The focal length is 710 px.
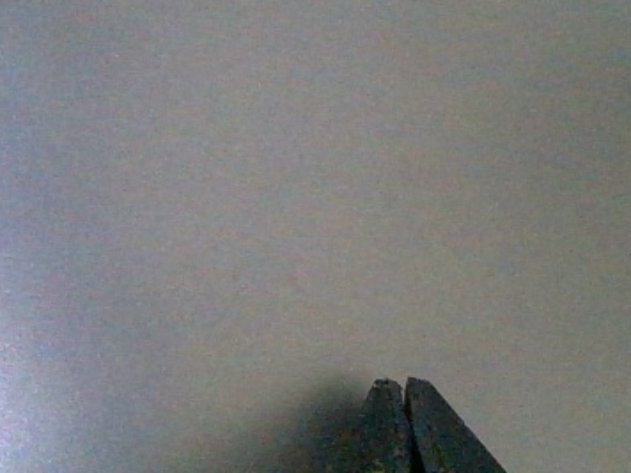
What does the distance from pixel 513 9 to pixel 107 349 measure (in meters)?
0.095

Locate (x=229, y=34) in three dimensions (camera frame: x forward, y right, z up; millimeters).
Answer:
(108, -13, 31)

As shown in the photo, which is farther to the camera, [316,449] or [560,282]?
[560,282]

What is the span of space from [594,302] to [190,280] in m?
0.073

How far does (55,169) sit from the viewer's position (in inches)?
3.72

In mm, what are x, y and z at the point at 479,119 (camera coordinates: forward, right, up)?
(123, 29, 20)

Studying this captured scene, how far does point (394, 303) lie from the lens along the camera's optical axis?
110mm

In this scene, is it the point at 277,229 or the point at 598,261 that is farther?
the point at 598,261

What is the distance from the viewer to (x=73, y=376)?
0.092 metres

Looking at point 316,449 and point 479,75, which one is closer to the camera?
point 316,449

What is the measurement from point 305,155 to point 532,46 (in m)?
0.054

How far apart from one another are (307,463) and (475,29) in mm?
80

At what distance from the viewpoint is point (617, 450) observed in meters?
0.122

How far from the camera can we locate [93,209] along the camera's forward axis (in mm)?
96

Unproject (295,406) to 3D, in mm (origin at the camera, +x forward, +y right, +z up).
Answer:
(101, -3, -24)

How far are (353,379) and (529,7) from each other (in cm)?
8.0

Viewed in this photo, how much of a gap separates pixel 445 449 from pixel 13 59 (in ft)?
0.245

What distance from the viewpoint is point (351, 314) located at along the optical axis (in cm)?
10.7

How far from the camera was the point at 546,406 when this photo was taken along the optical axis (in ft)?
0.383

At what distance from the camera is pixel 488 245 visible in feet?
0.387

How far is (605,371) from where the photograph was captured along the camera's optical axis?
124mm
